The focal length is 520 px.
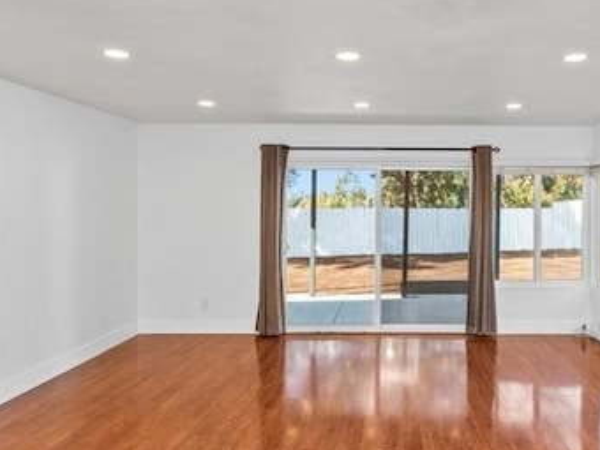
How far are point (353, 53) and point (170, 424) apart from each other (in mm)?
2851

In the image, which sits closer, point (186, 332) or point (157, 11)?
point (157, 11)

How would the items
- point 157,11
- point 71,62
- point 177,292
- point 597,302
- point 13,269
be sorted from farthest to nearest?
1. point 177,292
2. point 597,302
3. point 13,269
4. point 71,62
5. point 157,11

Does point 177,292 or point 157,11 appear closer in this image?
point 157,11

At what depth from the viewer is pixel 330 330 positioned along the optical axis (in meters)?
6.36

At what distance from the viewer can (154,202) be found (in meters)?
6.65

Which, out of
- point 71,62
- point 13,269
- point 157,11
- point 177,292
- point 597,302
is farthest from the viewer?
point 177,292

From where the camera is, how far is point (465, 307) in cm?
628

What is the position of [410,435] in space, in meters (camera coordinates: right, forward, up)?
(0.75, 3.47, -1.41)

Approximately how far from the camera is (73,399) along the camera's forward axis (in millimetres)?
4555

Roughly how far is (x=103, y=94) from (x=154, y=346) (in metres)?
2.74

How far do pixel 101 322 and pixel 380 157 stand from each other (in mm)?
3516

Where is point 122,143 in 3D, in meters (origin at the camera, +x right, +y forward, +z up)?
(-1.93, 6.31, 0.92)

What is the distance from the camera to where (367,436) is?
11.4ft

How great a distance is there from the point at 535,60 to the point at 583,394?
2703 mm

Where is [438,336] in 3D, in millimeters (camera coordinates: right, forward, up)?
(1657, 6025, -1315)

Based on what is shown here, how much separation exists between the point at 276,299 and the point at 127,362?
1.65m

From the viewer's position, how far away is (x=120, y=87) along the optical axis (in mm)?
4604

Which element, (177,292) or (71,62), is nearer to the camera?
(71,62)

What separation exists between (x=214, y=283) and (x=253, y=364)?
155 cm

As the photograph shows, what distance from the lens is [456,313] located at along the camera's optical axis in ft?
20.7

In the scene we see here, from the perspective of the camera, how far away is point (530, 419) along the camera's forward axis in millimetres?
3573

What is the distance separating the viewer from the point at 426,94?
170 inches
